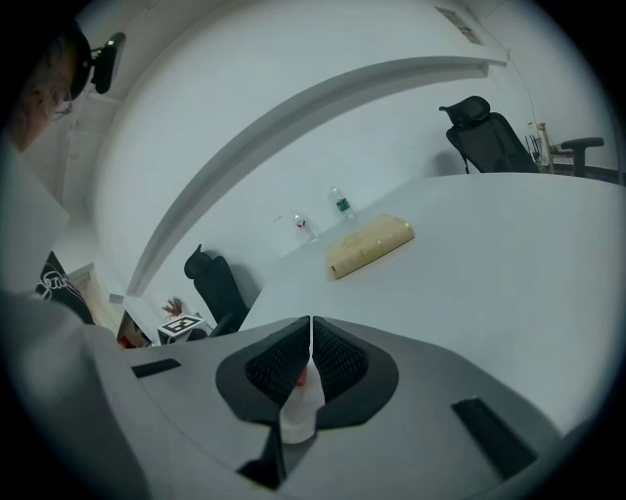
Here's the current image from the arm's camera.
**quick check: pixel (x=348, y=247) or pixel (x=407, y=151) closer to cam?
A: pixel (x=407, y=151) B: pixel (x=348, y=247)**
B

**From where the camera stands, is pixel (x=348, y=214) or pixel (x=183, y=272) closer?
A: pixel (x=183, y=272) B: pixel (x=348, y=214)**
B

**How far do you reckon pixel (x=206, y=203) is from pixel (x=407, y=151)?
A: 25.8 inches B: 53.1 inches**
B

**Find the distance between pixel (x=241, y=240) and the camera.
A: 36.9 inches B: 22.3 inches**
A

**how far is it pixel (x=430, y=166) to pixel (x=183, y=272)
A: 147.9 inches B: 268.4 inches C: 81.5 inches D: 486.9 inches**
C

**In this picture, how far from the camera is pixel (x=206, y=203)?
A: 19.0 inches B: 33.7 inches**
B

